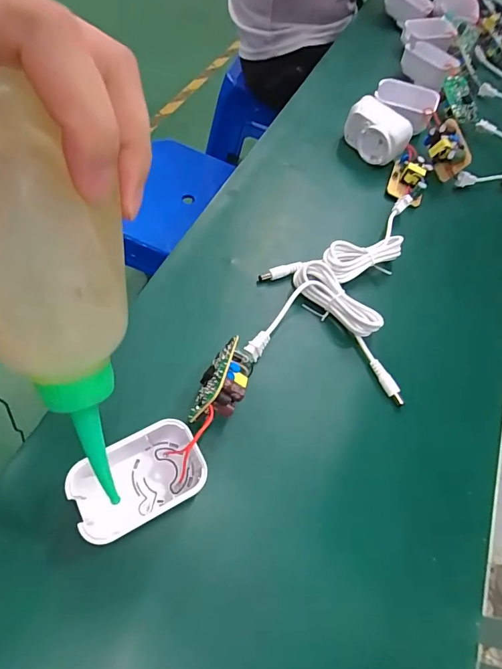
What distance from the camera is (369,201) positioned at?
433 millimetres

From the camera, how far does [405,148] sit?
0.447 m

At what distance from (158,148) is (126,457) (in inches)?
31.17

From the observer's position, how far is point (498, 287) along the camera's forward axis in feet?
1.338

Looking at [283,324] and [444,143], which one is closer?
[283,324]

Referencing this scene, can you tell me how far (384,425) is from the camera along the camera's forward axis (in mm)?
311

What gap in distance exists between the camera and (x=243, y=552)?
0.307 meters

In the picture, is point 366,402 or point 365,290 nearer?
point 366,402

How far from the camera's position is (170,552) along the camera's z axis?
307 mm

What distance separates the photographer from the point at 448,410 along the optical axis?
1.057 feet

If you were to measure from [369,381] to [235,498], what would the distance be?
137 millimetres

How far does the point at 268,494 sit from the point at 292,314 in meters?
0.141

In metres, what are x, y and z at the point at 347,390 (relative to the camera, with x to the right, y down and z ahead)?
(0.075, 0.043, 0.318)

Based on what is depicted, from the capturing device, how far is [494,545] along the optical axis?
0.909 feet

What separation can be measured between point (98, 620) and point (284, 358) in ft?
0.734

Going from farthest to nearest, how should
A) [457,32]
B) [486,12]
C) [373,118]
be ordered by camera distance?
1. [486,12]
2. [457,32]
3. [373,118]

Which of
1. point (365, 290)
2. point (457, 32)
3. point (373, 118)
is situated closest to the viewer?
point (365, 290)

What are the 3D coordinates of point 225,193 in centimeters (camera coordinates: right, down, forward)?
(-2.4, -13.3, 38.7)

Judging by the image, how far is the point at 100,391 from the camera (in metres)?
0.170

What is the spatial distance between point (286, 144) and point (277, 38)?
2.103 feet

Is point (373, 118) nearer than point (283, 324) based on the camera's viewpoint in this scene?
No

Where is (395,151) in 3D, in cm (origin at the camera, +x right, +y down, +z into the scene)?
(15.6, -19.6, 44.0)

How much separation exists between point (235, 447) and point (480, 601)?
0.184 m
